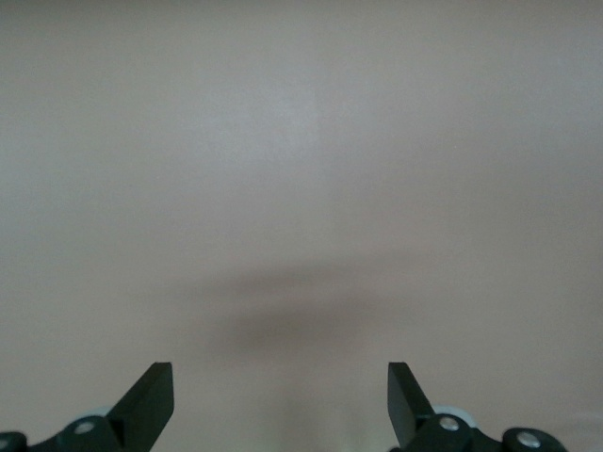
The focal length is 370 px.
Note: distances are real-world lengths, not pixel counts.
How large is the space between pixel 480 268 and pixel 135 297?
59.3cm

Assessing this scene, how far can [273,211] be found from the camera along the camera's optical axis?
0.604 m

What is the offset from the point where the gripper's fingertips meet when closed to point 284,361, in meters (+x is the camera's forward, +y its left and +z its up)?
(0.474, 0.025, -0.167)

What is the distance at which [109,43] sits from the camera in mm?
559

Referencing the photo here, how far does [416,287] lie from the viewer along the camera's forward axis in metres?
0.631

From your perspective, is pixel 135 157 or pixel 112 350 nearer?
pixel 135 157

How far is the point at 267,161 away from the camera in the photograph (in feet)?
1.945

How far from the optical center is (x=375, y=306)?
63.2 cm

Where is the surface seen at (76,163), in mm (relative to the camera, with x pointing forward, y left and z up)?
(581, 365, 107)

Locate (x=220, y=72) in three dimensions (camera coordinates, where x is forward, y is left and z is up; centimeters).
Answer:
(57.2, 13.1, 24.7)

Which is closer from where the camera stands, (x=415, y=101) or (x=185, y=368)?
(x=415, y=101)

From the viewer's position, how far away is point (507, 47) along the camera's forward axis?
1.914 ft

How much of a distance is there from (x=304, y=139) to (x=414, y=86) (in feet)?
0.644

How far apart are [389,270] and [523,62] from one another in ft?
1.322

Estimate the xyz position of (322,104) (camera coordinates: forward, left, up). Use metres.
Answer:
(0.585, -0.029, 0.201)

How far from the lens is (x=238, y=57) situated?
570 mm

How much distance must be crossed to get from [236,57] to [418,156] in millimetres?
333

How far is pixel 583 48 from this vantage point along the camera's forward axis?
1.929ft

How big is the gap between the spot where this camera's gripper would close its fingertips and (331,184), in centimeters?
46.2

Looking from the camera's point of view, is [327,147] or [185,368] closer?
[327,147]

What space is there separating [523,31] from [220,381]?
0.772 metres

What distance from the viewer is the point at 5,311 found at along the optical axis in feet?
1.996

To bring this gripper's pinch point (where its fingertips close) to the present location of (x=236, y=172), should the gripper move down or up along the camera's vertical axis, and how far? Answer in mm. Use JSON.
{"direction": "up", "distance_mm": 155}

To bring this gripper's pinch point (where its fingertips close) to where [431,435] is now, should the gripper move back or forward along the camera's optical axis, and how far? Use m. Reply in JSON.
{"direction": "back", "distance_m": 0.064}

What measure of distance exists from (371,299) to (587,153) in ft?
1.443
